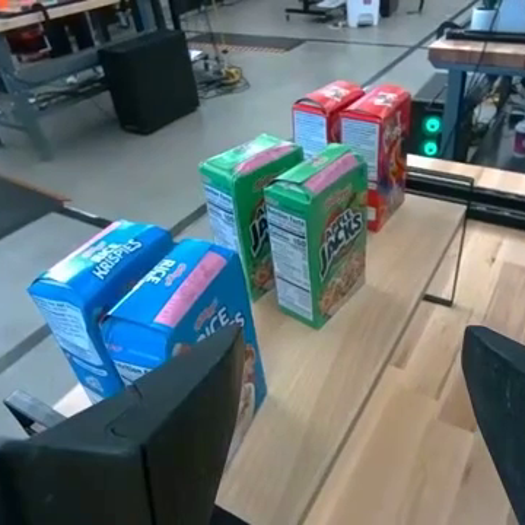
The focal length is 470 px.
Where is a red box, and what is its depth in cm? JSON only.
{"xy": [318, 108], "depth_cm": 43.0}
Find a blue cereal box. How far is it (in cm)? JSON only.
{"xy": [75, 292], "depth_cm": 23.8}
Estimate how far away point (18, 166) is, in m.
3.096
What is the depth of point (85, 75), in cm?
359.0
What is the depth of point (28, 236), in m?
2.405
